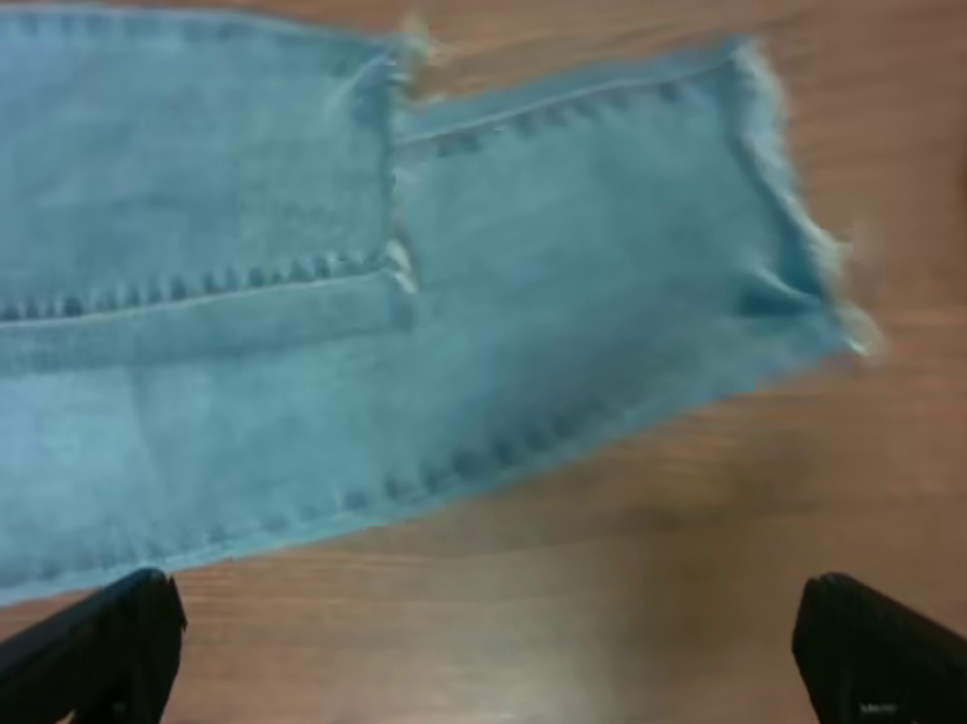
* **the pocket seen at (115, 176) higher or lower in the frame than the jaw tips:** higher
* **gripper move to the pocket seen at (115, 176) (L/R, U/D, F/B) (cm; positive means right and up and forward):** [-16, 3, 22]
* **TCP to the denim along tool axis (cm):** 20
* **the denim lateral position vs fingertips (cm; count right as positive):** -10
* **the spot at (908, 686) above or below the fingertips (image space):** below
